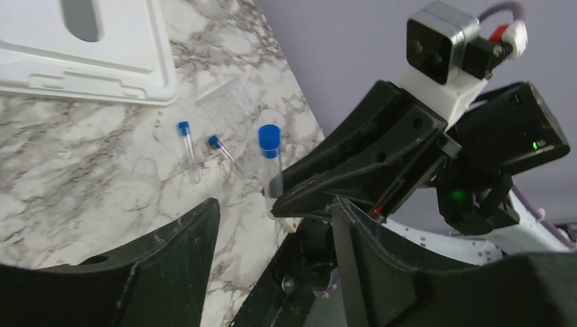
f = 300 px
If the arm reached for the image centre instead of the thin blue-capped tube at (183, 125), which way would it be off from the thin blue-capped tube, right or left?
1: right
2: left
1: right
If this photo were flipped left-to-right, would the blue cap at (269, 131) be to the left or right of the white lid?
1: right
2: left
2: left
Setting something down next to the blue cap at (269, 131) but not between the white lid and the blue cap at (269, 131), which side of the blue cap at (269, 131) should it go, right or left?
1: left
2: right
2: right
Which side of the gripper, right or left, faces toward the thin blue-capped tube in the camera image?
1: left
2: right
1: left
